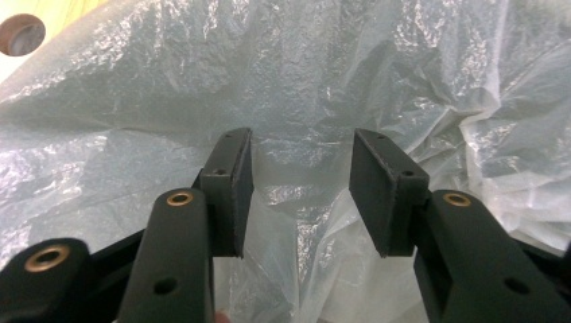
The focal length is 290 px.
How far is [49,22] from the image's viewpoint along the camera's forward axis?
30.2cm

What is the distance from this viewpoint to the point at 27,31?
0.983 feet

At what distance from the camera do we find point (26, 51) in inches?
11.60
